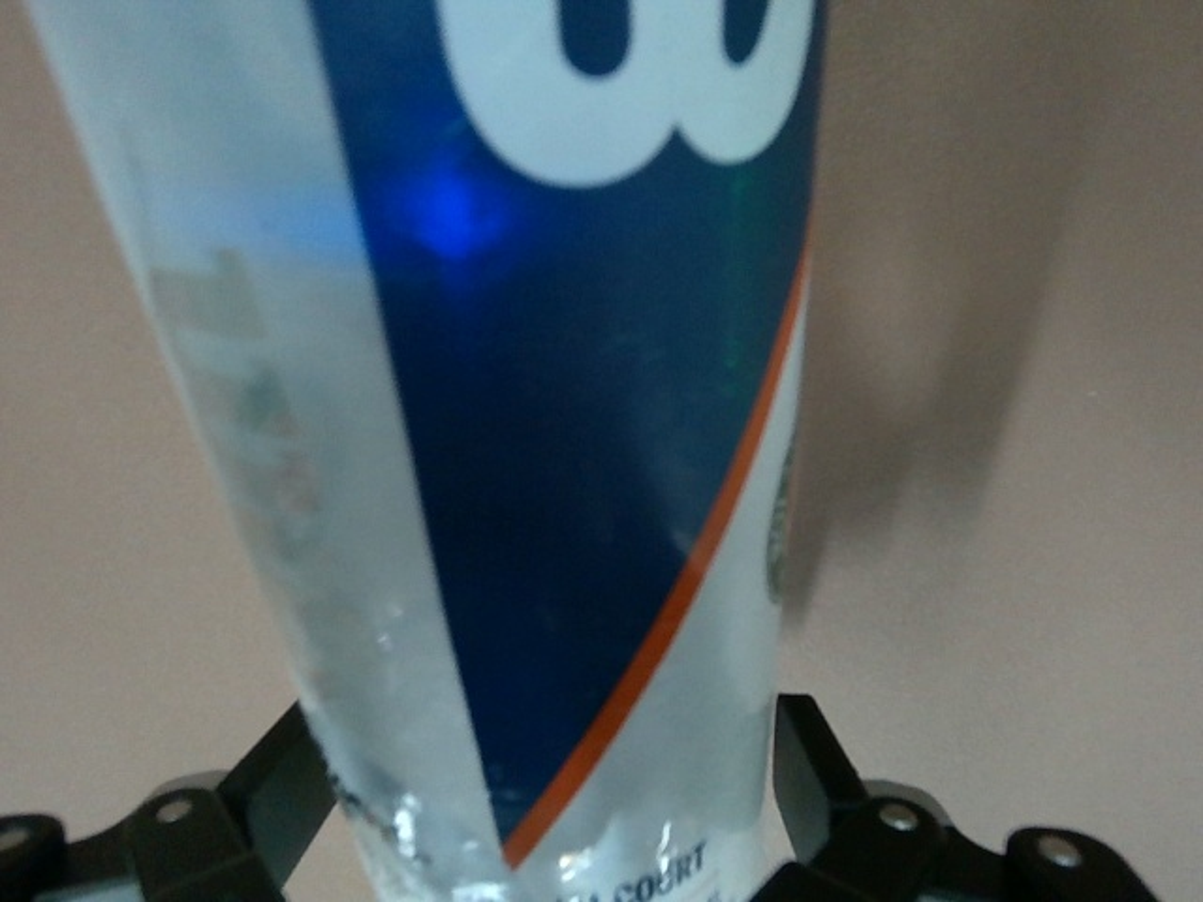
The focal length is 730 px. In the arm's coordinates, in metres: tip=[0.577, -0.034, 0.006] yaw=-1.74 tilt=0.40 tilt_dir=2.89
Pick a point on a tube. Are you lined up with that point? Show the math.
Tube: pixel (465, 258)
Where the gripper would land: (566, 685)
Gap right in the picture: about 0.004 m
Gap up in the picture: about 0.120 m
Picture right, in the arm's axes = (cos(yaw), sin(yaw)) = (cos(-1.74), sin(-1.74)) = (-0.168, -0.986)
Picture up, in the arm's axes = (-sin(yaw), cos(yaw)) = (0.986, -0.168)
Move = gap right * picture right + gap up * picture up = 0.004 * (-0.168, -0.986) + 0.120 * (0.986, -0.168) = (0.118, -0.024) m
Target = tip + move = (0.577, -0.034) + (0.118, -0.024) = (0.695, -0.058) m
Distance to move = sqrt(0.118^2 + (-0.024)^2) = 0.120 m
Lined up (within 0.02 m)? 0.120 >= 0.02, so no
